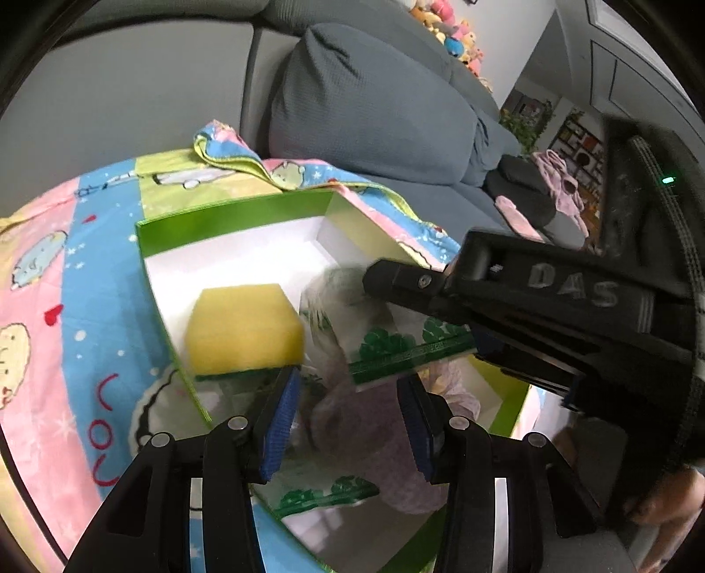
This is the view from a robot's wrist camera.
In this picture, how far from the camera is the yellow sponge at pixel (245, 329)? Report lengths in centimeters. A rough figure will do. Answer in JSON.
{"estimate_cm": 13}
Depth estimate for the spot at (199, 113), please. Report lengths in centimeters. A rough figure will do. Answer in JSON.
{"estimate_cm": 38}
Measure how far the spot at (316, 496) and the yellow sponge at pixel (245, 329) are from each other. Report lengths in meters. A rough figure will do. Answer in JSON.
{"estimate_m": 0.10}
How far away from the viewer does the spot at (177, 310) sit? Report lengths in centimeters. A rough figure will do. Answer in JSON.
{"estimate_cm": 19}
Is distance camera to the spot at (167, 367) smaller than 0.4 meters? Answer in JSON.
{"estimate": true}
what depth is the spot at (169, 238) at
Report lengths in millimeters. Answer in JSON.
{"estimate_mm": 176}
